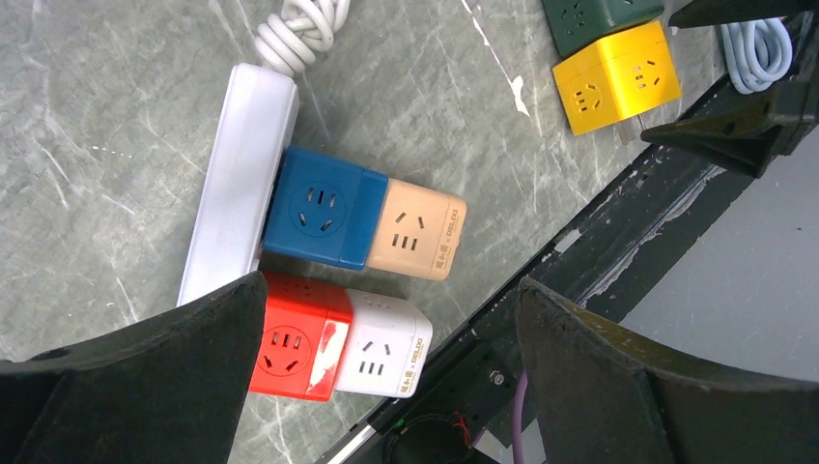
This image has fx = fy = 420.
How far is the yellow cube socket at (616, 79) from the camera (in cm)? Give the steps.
Real size ≈ 5.8 cm
Opposite edges: (603, 37), (629, 117)
Apparent size = √((629 - 603)² + (117 - 37)²) = 84 px
Depth = focal length × real size / apparent size = 420 × 5.8 / 84 = 29.0 cm
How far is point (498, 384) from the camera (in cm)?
37.2
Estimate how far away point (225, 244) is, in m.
0.20
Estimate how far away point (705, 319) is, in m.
0.47
